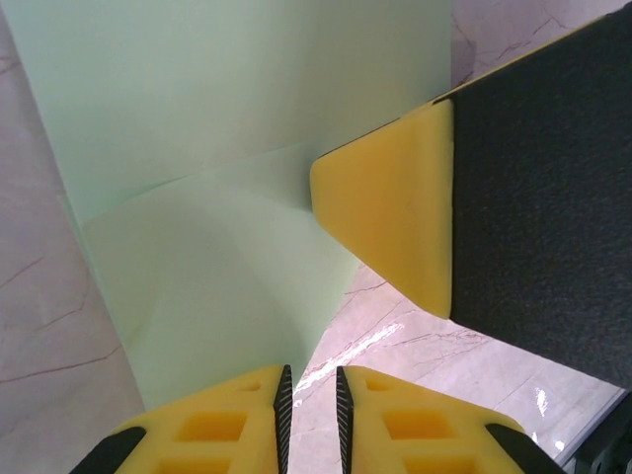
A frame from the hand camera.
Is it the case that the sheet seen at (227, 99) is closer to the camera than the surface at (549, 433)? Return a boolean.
true
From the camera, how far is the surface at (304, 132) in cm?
The surface at (304, 132) sits about 8.8 cm away.
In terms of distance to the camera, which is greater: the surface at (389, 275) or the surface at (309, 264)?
The surface at (309, 264) is more distant.
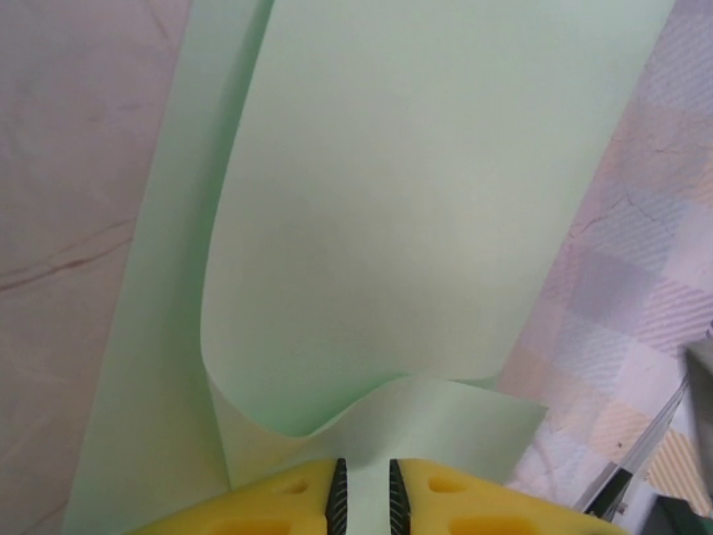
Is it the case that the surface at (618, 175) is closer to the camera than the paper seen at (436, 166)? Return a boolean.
false
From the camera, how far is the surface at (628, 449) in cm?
The surface at (628, 449) sits about 41.8 cm away.
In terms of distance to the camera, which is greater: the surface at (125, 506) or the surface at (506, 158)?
The surface at (506, 158) is more distant.
